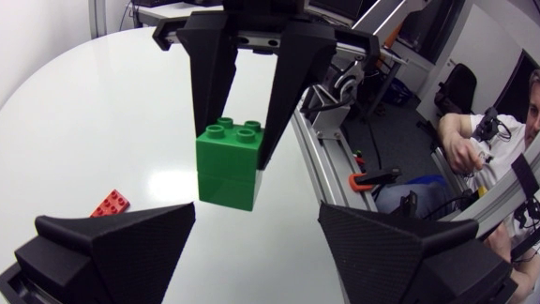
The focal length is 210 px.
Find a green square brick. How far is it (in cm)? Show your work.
Position in the image: (229, 144)
Edge pixels: (196, 144), (258, 152)
Span in pixels = √((258 − 196)² + (152 − 144)²) = 63 px
Physical span ≈ 3.0 cm
Depth = focal length × physical span / span in pixels = 210 × 3.0 / 63 = 10.0 cm
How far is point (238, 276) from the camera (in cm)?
22.4
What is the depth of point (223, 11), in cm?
11.3
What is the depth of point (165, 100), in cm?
39.6
